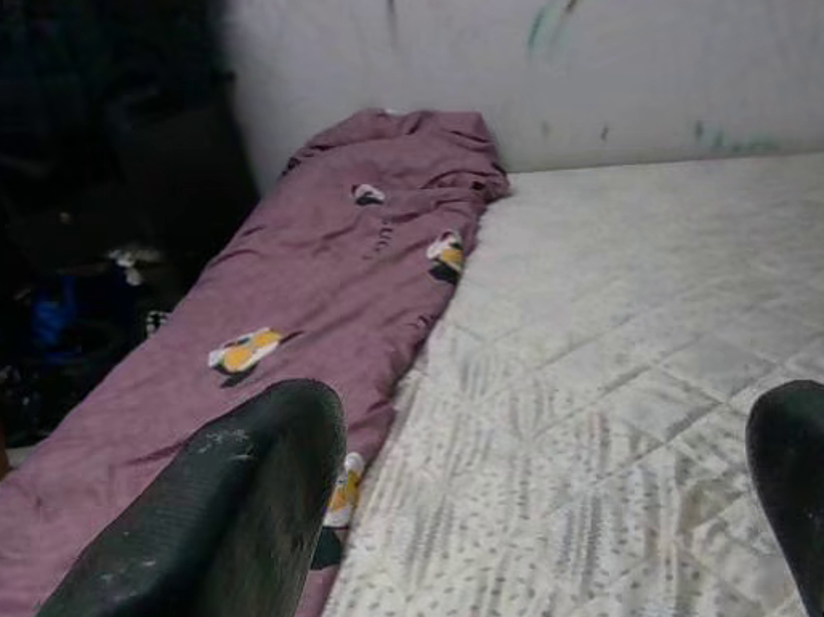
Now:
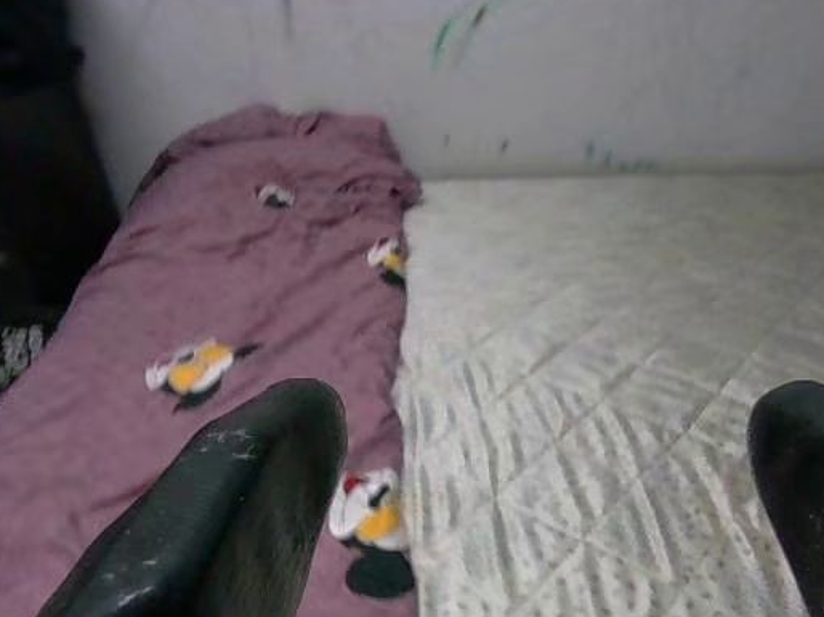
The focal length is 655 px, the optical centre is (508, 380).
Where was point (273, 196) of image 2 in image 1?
[367, 194]
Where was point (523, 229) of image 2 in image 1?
[598, 220]
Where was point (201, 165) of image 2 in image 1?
[314, 168]
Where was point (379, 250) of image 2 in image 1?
[439, 244]
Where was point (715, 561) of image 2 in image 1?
[631, 582]
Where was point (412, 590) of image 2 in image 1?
[334, 566]
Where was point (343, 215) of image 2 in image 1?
[424, 210]
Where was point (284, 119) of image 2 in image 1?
[390, 120]
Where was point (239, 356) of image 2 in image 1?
[283, 342]
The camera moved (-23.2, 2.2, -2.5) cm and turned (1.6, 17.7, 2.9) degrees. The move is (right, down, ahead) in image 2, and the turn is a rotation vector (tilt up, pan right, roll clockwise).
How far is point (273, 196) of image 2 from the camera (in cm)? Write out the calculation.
Match in image 1: (367, 194)
Lens distortion: small
Without the rotation = (367, 194) rotated by (-1.6, -17.7, -2.9) degrees = (124, 205)
Parallax in x = 124 - 273 = -149 px
Pixels from centre = 124 - 508 = -384 px
Depth = (focal length * move right - pixels from centre * move ahead) / parallax = (655 * (-23.2) - (-384) * (-2.5)) / (-149) = (-15196 - 960) / (-149) = -16156 / (-149) = 108.4 cm
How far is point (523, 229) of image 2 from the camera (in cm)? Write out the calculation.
Match in image 1: (598, 220)
Lens distortion: small
Without the rotation = (598, 220) rotated by (-1.6, -17.7, -2.9) degrees = (386, 239)
Parallax in x = 386 - 523 = -137 px
Pixels from centre = 386 - 508 = -122 px
Depth = (focal length * move right - pixels from centre * move ahead) / parallax = (655 * (-23.2) - (-122) * (-2.5)) / (-137) = (-15196 - 305) / (-137) = -15501 / (-137) = 113.1 cm
